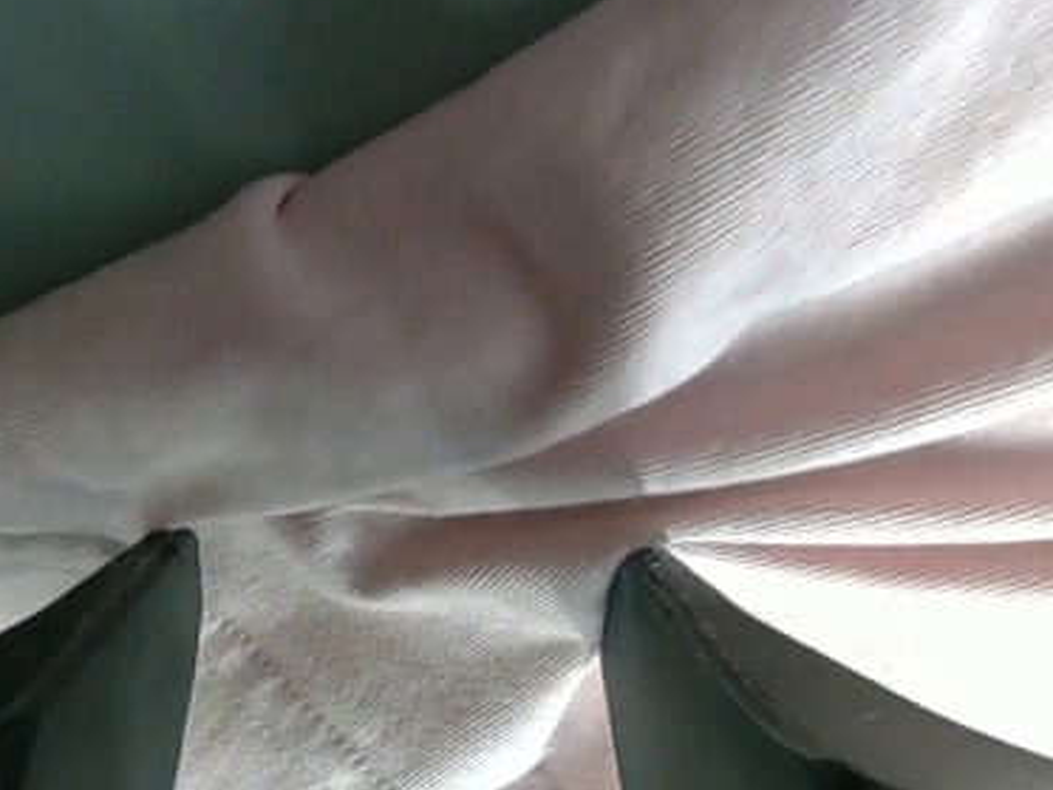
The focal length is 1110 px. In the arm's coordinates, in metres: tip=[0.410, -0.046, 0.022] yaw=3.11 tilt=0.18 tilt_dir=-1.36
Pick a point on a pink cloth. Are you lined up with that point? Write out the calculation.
Pink cloth: pixel (844, 267)
Where the gripper would land: (397, 551)
Gap right in the picture ~ 0.046 m
Gap up in the picture ~ 0.048 m
Picture right, in the arm's axes = (cos(yaw), sin(yaw)) = (cos(3.11), sin(3.11)) = (-1.000, 0.032)
Picture up, in the arm's axes = (-sin(yaw), cos(yaw)) = (-0.032, -1.000)
Move = gap right * picture right + gap up * picture up = 0.046 * (-1.000, 0.032) + 0.048 * (-0.032, -1.000) = (-0.048, -0.047) m
Goal = tip + move = (0.410, -0.046) + (-0.048, -0.047) = (0.362, -0.093) m
Distance to move = sqrt((-0.048)**2 + (-0.047)**2) = 0.067 m
Lined up (within 0.02 m)? 0.067 >= 0.02, so no
